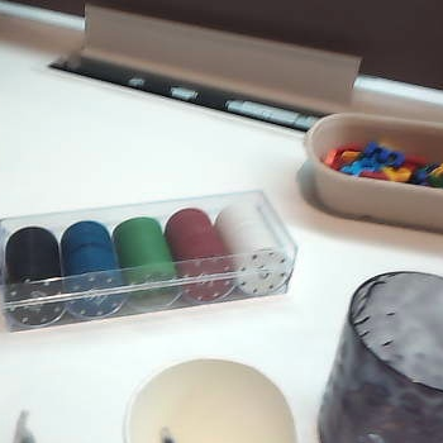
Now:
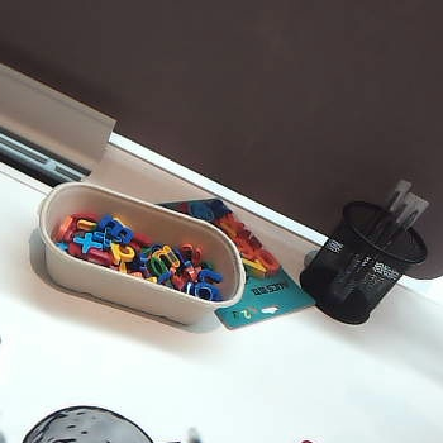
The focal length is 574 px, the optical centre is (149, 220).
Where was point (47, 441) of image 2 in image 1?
[369, 312]
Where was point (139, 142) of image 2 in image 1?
[391, 78]
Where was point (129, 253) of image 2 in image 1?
[405, 173]
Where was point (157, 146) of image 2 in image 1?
[411, 77]
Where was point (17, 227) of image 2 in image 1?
[282, 169]
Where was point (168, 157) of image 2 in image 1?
[426, 86]
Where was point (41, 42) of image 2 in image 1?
[273, 4]
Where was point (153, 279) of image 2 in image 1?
[440, 188]
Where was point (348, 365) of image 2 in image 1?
out of view
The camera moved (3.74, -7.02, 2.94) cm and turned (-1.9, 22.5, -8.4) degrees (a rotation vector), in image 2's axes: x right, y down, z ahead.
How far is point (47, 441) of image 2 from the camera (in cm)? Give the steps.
Match in image 1: (369, 312)
Lens distortion: small
With the camera's turn undone = (369, 312) rotated by (1.9, -22.5, 8.4) degrees = (121, 300)
Parallax in y = 300 - 441 = -141 px
Pixels from centre = 300 - 220 = 80 px
Depth = (focal length * move down - pixels from centre * move ahead) / parallax = (574 * (-7.02) - 80 * 2.94) / (-141) = (-4029.48 - 235.2) / (-141) = -4264.68 / (-141) = 30.2 cm
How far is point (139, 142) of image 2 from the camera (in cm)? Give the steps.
Match in image 1: (391, 78)
Lens distortion: small
With the camera's turn undone = (391, 78) rotated by (1.9, -22.5, 8.4) degrees = (172, 89)
Parallax in y = 89 - 142 = -53 px
Pixels from centre = 89 - 220 = -131 px
Depth = (focal length * move down - pixels from centre * move ahead) / parallax = (574 * (-7.02) - (-131) * 2.94) / (-53) = (-4029.48 - (-385.14)) / (-53) = -3644.34 / (-53) = 68.8 cm
